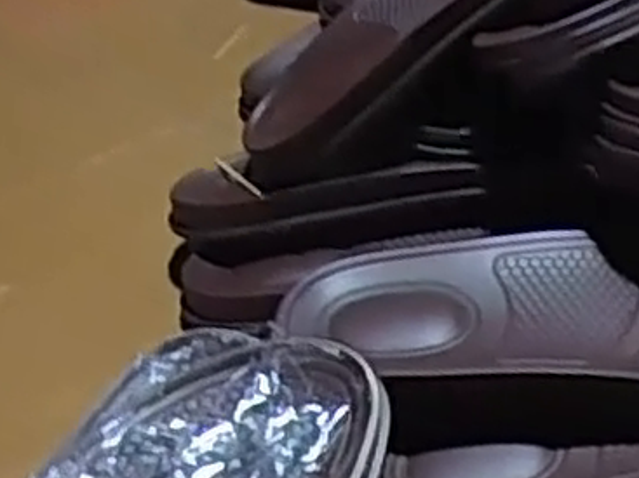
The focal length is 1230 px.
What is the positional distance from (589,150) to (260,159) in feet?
0.602

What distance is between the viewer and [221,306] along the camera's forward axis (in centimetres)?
57.2

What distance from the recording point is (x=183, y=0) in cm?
97.1

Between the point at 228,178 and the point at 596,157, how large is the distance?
206mm

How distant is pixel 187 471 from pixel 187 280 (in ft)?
0.562

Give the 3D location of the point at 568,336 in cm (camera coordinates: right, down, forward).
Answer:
(9.6, 3.8, 46.7)

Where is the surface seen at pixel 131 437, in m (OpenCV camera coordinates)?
(-0.062, 0.067, 0.433)

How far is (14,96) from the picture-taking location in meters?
0.860

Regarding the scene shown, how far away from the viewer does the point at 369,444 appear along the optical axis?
0.406 m

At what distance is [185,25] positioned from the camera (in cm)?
93.7

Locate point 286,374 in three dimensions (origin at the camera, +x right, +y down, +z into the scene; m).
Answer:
(-0.011, 0.047, 0.438)

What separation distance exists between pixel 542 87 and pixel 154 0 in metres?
0.541

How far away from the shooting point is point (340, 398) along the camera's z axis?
42.6cm

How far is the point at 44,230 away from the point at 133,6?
345 millimetres

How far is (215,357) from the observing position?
460 mm

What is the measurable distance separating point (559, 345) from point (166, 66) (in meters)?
0.486

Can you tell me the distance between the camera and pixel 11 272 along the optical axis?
646 mm

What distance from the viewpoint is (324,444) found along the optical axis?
0.412m
